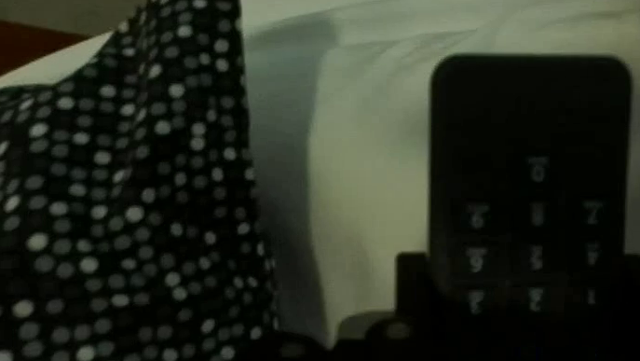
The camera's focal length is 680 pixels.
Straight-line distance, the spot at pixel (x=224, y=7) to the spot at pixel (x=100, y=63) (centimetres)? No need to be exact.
4 centimetres
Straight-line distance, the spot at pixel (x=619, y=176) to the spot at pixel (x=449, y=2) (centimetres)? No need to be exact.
20 centimetres
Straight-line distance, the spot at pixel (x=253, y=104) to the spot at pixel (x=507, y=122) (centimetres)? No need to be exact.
18 centimetres
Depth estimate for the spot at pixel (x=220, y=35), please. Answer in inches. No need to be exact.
9 inches
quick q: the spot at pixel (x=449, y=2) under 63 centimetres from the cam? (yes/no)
yes
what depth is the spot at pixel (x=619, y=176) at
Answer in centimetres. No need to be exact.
14 centimetres
